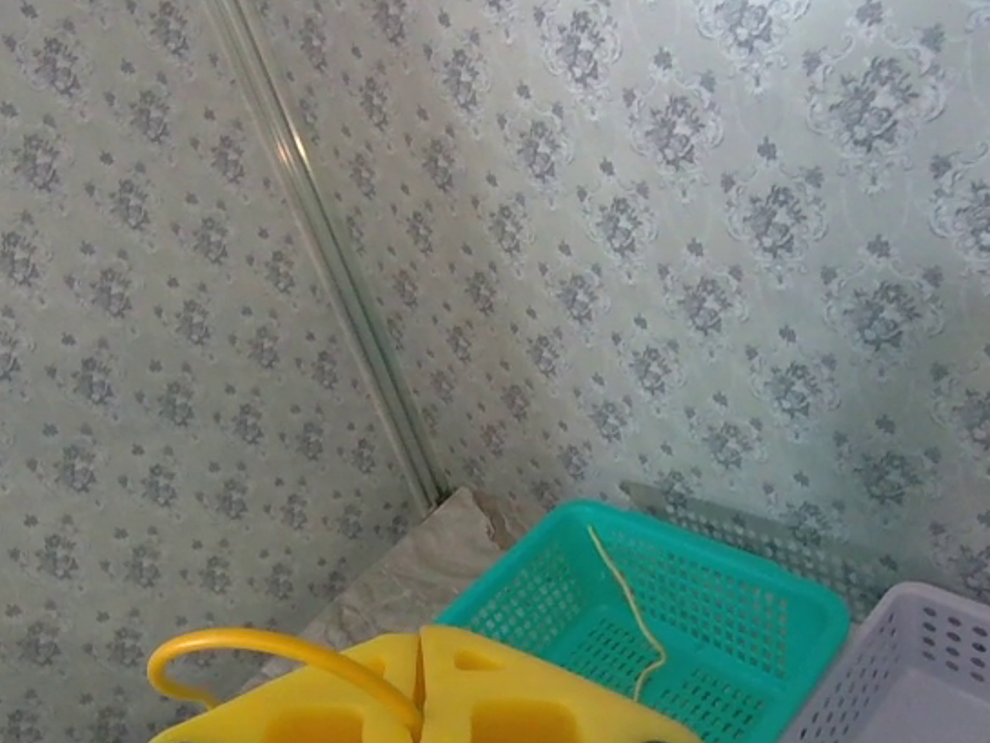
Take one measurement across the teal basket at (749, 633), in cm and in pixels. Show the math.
Real span ≈ 25.8 cm
Opposite edges: (520, 542), (804, 700)
Span in pixels = sqrt((804 - 520)^2 + (700 - 542)^2) = 325 px
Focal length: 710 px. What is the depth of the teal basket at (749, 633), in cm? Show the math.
Distance = focal length * real span / span in pixels = 710 * 25.8 / 325 = 56.4 cm
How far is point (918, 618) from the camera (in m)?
0.509
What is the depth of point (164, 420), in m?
0.732
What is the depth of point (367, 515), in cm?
92.7
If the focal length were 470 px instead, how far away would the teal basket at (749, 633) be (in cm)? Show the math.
Distance = focal length * real span / span in pixels = 470 * 25.8 / 325 = 37.3 cm
